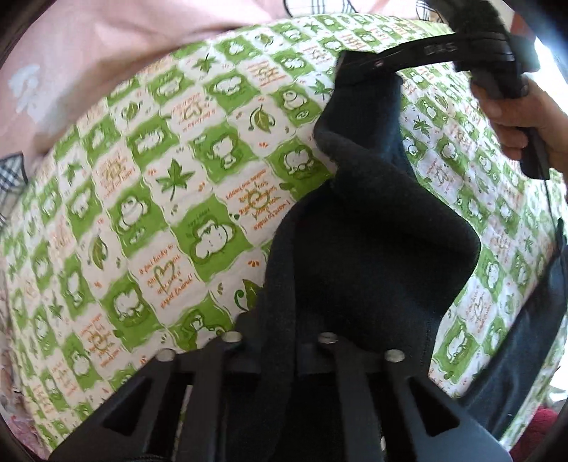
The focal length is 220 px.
the spot at (299, 350) vs the spot at (217, 141), which is further away the spot at (217, 141)
Out of the spot at (273, 307) and the spot at (138, 248), which is closer in? the spot at (273, 307)
What's the camera's distance to the spot at (417, 306)? Round it. about 0.12 m
How far away from the viewer does the spot at (390, 67) sit? Round it. about 0.12 m
